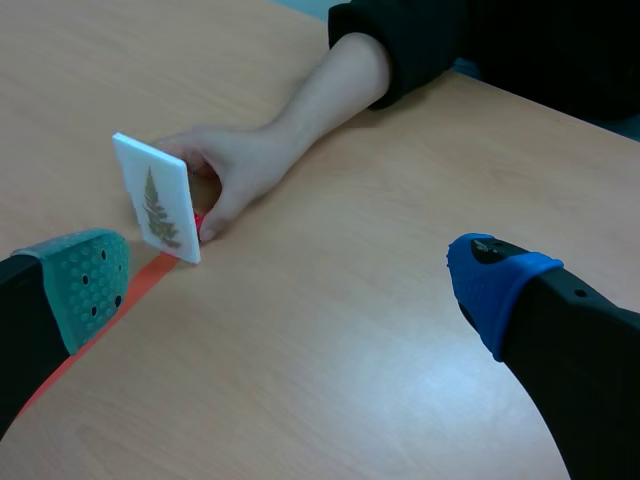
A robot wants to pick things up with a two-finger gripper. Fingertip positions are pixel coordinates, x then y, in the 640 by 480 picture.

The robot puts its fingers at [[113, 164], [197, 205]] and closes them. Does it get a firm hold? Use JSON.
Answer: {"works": true}

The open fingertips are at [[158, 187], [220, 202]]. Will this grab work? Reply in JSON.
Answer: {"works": false, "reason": "finger_hits_object"}

